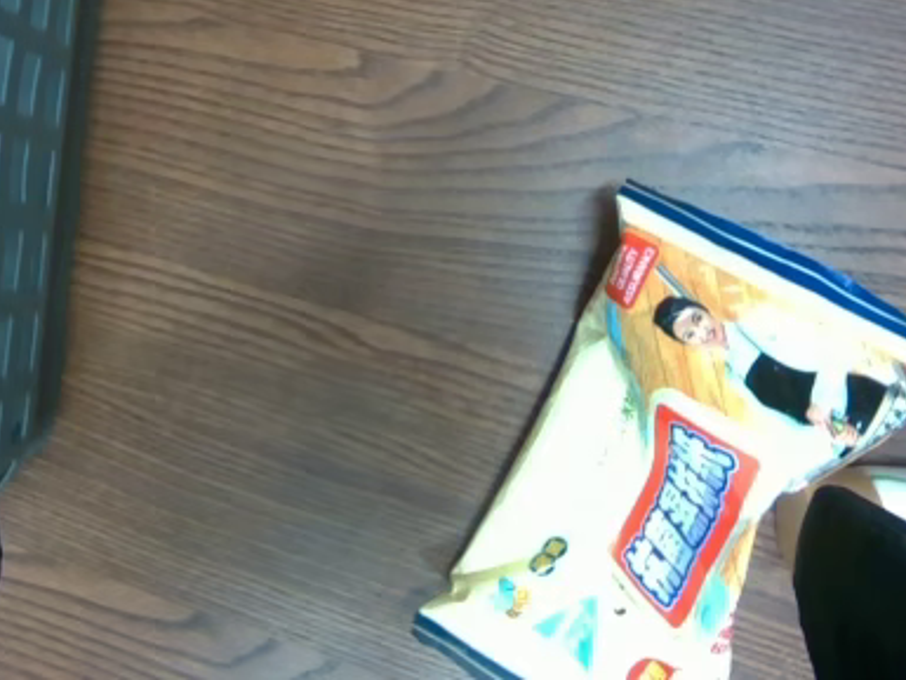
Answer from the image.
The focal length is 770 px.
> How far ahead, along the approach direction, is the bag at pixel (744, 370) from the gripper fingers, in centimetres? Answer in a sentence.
In the pointing direction, the distance still to close between the jaws and the bag at pixel (744, 370) is 16.5 cm.
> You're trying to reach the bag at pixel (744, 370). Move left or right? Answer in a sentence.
For alignment with the bag at pixel (744, 370), the direction of travel is right.
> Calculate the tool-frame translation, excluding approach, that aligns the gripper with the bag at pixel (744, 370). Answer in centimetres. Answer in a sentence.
To center the bag at pixel (744, 370) on the tool axis, the gripper moves 13.4 cm to the right and 8.9 cm down.
